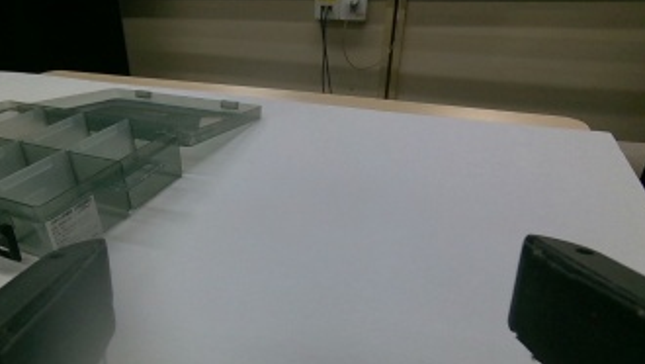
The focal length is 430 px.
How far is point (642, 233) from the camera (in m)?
0.25
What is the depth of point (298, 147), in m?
0.37
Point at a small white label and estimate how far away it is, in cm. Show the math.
Location: (73, 227)
Edges: (47, 231), (96, 215)
Size in pixels = √((96 − 47)² + (231 − 215)²) = 52 px
True size ≈ 3.1 cm
Distance from the camera = focal length × true size ÷ size in pixels = 430 × 3.1 ÷ 52 = 25.6 cm
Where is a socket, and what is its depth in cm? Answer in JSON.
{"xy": [344, 12], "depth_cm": 141.5}
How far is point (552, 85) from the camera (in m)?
1.36
